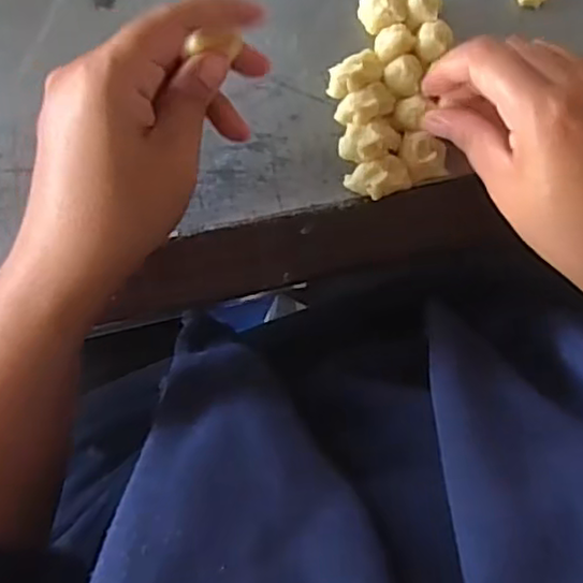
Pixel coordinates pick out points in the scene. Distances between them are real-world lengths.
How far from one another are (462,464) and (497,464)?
0.49 inches

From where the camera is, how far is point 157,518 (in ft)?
0.80

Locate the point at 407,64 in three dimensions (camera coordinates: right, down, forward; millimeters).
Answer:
(62, -119, 357)

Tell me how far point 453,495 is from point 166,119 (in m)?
0.19

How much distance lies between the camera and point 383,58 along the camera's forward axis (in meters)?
0.36

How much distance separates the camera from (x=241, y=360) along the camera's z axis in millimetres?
345

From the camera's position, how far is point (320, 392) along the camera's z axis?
12.99 inches

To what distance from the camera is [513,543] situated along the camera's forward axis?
21.1 centimetres

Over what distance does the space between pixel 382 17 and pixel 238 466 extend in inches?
9.27

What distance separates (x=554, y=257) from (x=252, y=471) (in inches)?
6.25

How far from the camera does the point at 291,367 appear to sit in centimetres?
34.3

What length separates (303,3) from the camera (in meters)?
0.37

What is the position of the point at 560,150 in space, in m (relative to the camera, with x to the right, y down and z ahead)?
(0.112, -0.058, 0.277)

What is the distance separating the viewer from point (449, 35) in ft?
1.16

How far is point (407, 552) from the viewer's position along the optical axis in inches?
9.06

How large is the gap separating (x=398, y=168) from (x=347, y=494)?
179mm

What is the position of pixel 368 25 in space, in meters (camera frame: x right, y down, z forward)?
(0.042, -0.142, 0.365)
